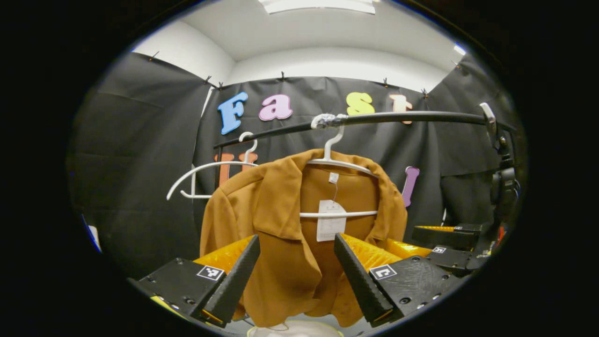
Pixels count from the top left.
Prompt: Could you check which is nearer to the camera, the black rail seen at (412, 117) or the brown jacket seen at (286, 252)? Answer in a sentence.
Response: Of the black rail seen at (412, 117) and the brown jacket seen at (286, 252), the lower depth value goes to the black rail.

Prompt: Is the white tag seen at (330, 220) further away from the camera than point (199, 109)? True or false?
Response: False.

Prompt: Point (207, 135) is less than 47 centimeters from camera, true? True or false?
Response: False.

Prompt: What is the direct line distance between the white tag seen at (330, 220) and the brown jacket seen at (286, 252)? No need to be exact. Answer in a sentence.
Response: The direct distance between the white tag seen at (330, 220) and the brown jacket seen at (286, 252) works out to 9 centimeters.

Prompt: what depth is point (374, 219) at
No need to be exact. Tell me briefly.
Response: Along the camera's viewing axis, point (374, 219) is 23 centimeters out.

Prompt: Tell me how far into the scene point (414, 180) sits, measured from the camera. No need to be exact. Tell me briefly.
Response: The distance from the camera to point (414, 180) is 69 centimeters.

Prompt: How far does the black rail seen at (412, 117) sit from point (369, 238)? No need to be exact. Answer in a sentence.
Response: Measured in 3D, the distance from point (369, 238) to the black rail seen at (412, 117) is 22 centimeters.

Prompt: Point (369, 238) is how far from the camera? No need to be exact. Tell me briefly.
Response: Measured from the camera, point (369, 238) is 21 centimeters away.

